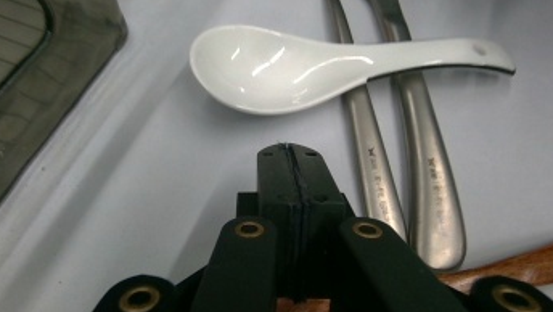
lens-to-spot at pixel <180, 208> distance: 0.12 m
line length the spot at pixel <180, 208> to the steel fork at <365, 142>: 0.07 m
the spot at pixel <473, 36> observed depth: 0.17 m
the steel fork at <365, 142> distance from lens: 0.13 m
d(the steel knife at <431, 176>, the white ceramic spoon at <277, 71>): 0.07 m
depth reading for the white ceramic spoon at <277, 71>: 0.13 m
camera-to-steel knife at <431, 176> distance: 0.13 m
